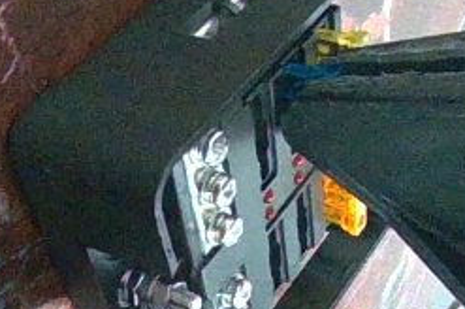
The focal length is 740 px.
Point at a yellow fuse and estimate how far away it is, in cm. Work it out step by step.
Location: (354, 225)
Edge pixels: (323, 195), (364, 225)
Apparent size = sqrt((364 - 323)^2 + (225 - 195)^2) = 51 px
Real size ≈ 1.3 cm
Distance from the camera = focal length * real size / apparent size = 740 * 1.3 / 51 = 18.9 cm
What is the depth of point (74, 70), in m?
0.129
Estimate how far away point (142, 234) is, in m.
0.113
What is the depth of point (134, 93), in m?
0.119
